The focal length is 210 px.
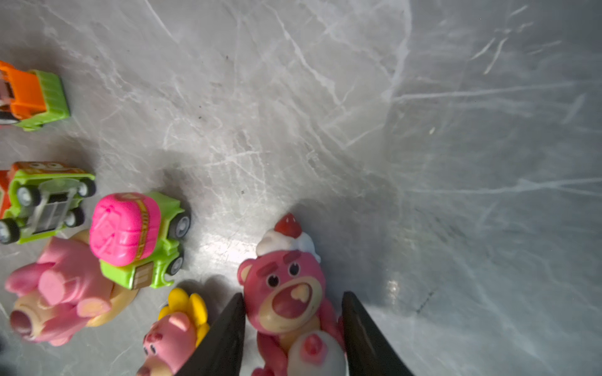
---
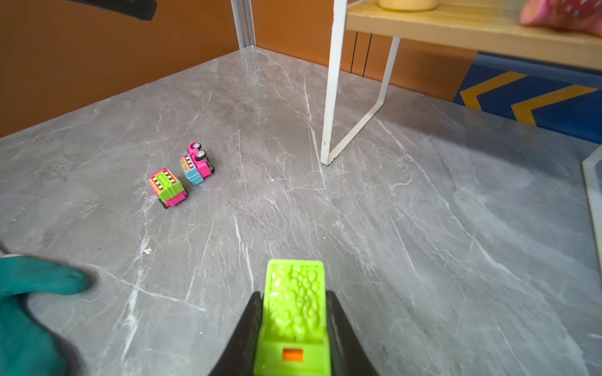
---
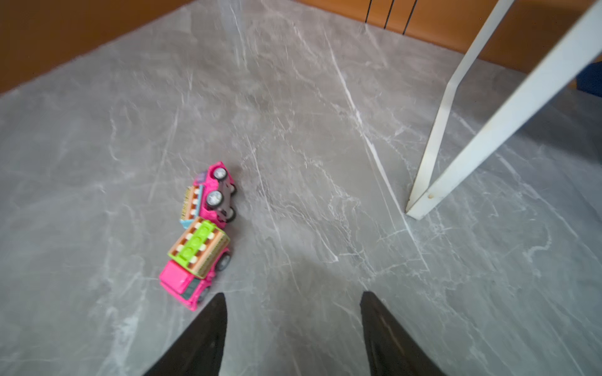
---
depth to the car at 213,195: 6.3 in
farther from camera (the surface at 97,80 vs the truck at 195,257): the surface at 97,80
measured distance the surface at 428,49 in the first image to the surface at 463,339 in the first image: 4.9 in
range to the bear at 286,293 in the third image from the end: 3.2 in
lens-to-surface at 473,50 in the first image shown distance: 3.3 in
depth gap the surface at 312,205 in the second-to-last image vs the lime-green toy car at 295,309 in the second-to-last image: 6.8 in
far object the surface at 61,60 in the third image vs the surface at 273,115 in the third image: the surface at 61,60 in the third image
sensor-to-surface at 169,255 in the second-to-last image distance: 8.5 in
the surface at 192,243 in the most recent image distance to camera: 5.4 in
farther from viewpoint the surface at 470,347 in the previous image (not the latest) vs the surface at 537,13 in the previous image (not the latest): the surface at 470,347 in the previous image (not the latest)
